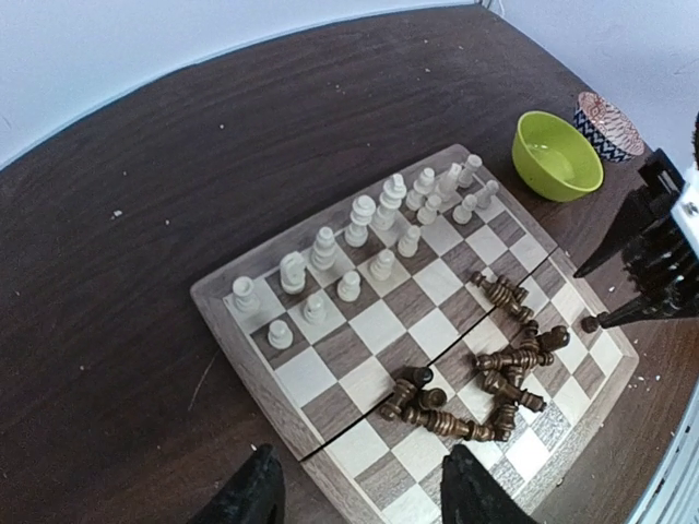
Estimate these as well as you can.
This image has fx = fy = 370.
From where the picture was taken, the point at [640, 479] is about 25.3 cm away.
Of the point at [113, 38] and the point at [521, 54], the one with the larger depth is the point at [521, 54].
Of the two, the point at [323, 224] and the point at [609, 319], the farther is the point at [323, 224].
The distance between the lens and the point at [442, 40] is 48.8 cm.
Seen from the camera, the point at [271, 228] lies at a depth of 30.4 cm.
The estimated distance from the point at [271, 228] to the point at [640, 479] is 43.3 cm.
